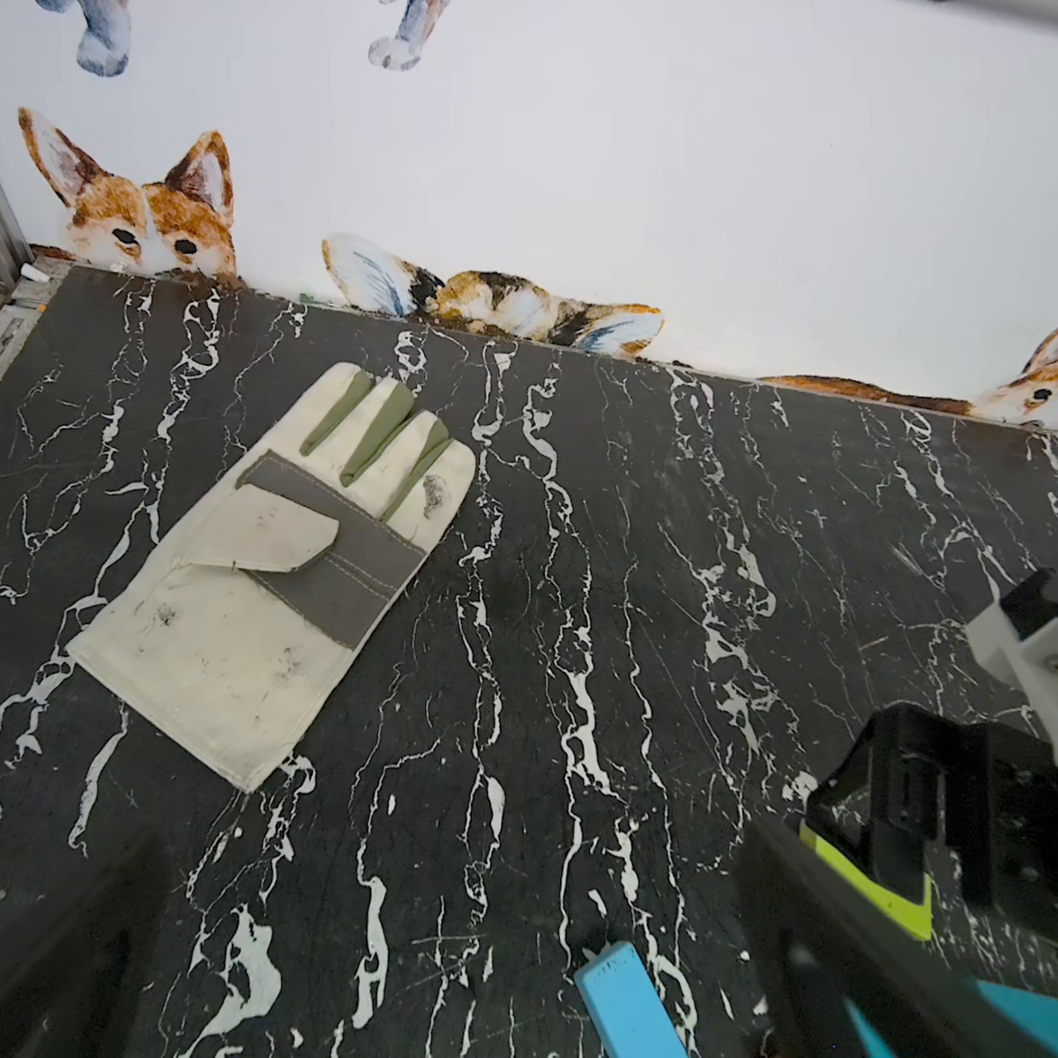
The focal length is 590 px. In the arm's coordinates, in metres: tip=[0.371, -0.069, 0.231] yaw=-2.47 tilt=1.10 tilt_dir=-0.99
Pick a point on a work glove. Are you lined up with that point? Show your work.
Work glove: pixel (227, 641)
Spot straight below the gripper: (368, 927)
Gap right in the picture ≈ -0.086 m
Gap up in the picture ≈ 0.122 m
Picture right, in the arm's axes = (cos(yaw), sin(yaw)) = (cos(-2.47), sin(-2.47)) = (-0.783, -0.622)
Picture up, in the arm's axes = (-sin(yaw), cos(yaw)) = (0.622, -0.783)
Move = gap right × picture right + gap up × picture up = -0.086 × (-0.783, -0.622) + 0.122 × (0.622, -0.783) = (0.143, -0.042) m
New position = tip + move = (0.371, -0.069) + (0.143, -0.042) = (0.514, -0.111) m
Distance to move = √(0.143² + (-0.042)²) = 0.149 m
Lined up (within 0.02 m)? 0.149 ≥ 0.02, so no
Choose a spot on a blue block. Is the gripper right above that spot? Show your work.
Blue block: pixel (627, 1011)
Spot straight below the gripper: (368, 927)
Gap right in the picture ≈ 0.113 m
Gap up in the picture ≈ -0.028 m
Picture right, in the arm's axes = (cos(yaw), sin(yaw)) = (cos(-2.47), sin(-2.47)) = (-0.783, -0.622)
Picture up, in the arm's axes = (-sin(yaw), cos(yaw)) = (0.622, -0.783)
Move = gap right × picture right + gap up × picture up = 0.113 × (-0.783, -0.622) + (-0.028) × (0.622, -0.783) = (-0.106, -0.048) m
New position = tip + move = (0.371, -0.069) + (-0.106, -0.048) = (0.265, -0.117) m
Distance to move = √((-0.106)² + (-0.048)²) = 0.116 m
Lined up (within 0.02 m)? 0.116 ≥ 0.02, so no
